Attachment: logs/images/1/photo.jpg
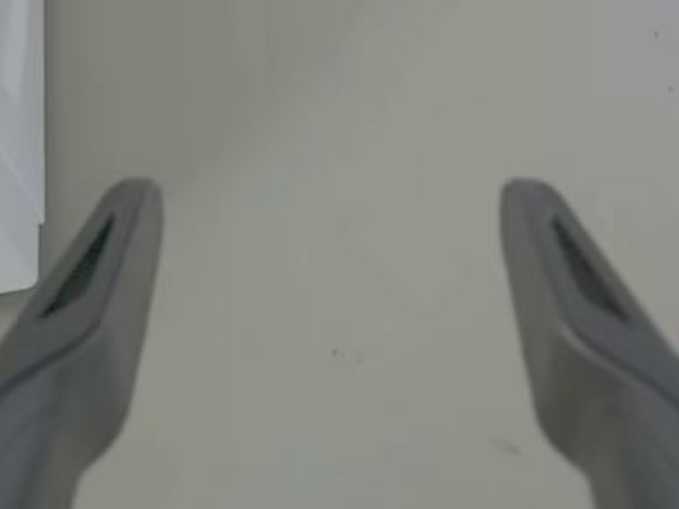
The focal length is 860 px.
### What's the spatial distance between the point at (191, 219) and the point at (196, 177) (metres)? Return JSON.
{"estimate_m": 0.033}

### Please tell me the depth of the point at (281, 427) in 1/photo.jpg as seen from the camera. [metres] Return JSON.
{"estimate_m": 0.484}

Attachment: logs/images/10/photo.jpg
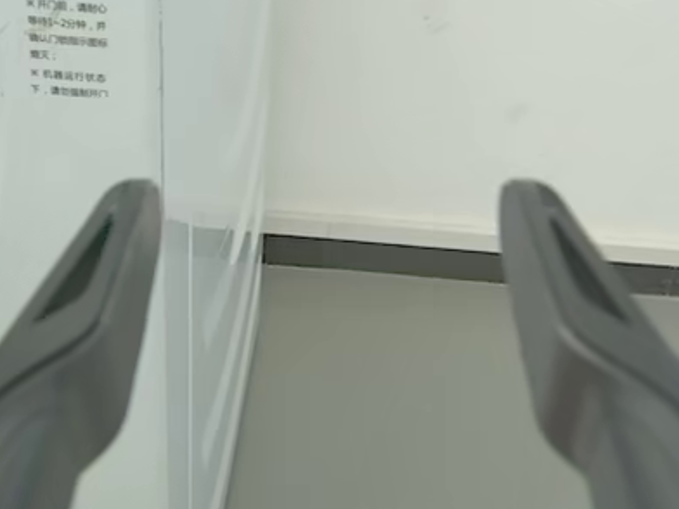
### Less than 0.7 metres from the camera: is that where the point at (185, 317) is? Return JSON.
{"estimate": true}

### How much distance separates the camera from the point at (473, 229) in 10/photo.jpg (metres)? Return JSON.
{"estimate_m": 1.049}

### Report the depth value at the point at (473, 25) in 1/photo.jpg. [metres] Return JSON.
{"estimate_m": 0.623}

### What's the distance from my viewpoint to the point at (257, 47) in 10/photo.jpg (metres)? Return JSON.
{"estimate_m": 0.682}

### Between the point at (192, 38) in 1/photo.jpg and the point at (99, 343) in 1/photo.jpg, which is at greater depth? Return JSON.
{"estimate": "point at (192, 38) in 1/photo.jpg"}

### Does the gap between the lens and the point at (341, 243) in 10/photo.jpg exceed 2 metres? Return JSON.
{"estimate": false}

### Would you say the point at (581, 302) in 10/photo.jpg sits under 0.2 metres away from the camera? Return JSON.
{"estimate": true}

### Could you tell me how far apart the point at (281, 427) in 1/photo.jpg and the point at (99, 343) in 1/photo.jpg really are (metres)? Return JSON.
{"estimate_m": 0.404}

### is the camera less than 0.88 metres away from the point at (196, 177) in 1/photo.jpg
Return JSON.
{"estimate": true}

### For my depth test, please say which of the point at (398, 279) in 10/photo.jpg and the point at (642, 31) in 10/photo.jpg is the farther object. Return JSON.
{"estimate": "point at (398, 279) in 10/photo.jpg"}

